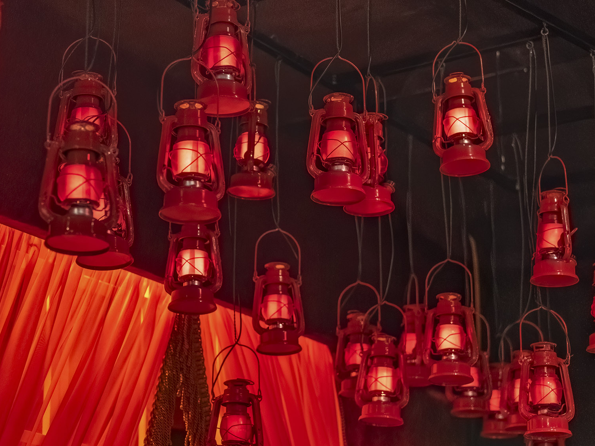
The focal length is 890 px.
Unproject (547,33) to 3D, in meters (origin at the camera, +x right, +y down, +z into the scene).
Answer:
(1.30, -0.98, 4.58)

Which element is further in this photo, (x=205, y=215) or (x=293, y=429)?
(x=293, y=429)

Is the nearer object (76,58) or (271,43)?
(76,58)

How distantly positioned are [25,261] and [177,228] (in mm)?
968

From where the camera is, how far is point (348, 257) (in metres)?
5.89

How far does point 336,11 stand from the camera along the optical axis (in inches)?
166

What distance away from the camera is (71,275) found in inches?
159

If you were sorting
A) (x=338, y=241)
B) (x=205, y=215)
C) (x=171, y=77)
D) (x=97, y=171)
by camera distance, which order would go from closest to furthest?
(x=97, y=171)
(x=205, y=215)
(x=171, y=77)
(x=338, y=241)

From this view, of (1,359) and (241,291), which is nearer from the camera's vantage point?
(1,359)

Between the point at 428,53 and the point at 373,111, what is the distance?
2.22 ft

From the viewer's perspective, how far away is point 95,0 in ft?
14.1

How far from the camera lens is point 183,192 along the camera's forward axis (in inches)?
108

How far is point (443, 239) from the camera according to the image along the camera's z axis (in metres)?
6.53

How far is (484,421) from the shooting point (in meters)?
5.34

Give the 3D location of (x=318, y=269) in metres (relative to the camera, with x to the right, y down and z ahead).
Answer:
(0.14, 0.30, 5.68)

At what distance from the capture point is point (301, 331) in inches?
146

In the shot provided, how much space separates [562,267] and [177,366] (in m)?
1.88

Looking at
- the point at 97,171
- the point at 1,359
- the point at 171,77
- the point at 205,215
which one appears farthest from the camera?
the point at 171,77

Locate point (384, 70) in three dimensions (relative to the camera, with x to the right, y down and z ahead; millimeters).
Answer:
(520, -909, 5277)

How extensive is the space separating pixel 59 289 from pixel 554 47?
2.91 metres

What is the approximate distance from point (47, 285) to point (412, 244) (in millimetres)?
3141

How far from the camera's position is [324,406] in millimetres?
5460

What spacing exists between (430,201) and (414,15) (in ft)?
6.29
